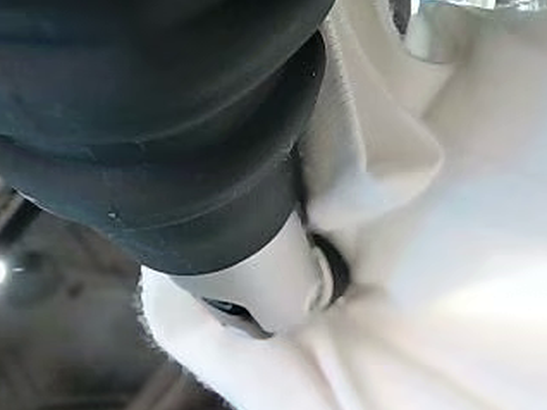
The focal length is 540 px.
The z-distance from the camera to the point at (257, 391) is 10.3 cm.
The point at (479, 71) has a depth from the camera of 11.6 cm.
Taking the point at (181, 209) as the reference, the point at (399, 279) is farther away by 3.3 cm.
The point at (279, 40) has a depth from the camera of 6.3 cm.
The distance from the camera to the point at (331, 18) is 8.8 cm.
